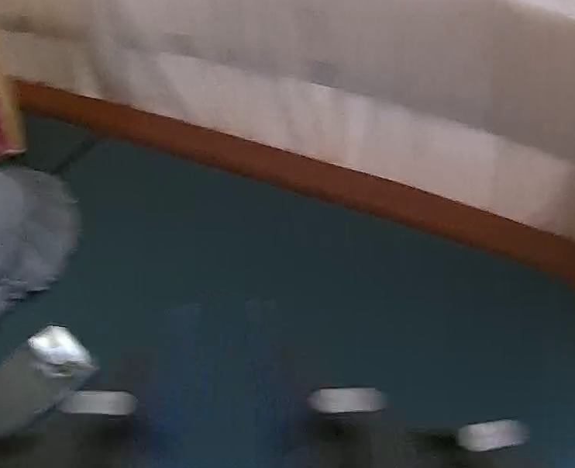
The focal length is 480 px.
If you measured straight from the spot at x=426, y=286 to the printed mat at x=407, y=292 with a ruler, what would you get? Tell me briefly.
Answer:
I don't see a printed mat.
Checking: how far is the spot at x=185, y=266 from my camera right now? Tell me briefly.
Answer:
Roughly 54.9 centimetres from the viewpoint.
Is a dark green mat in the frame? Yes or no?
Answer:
yes
